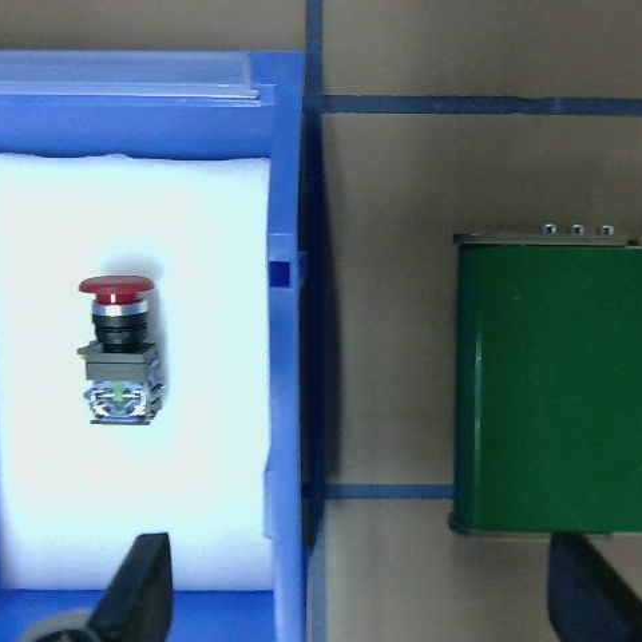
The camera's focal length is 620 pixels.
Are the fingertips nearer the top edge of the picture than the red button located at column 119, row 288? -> no
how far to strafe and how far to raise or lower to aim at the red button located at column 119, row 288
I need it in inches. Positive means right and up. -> (-4.5, 2.3)
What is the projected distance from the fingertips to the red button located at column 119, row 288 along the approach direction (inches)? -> 6.5
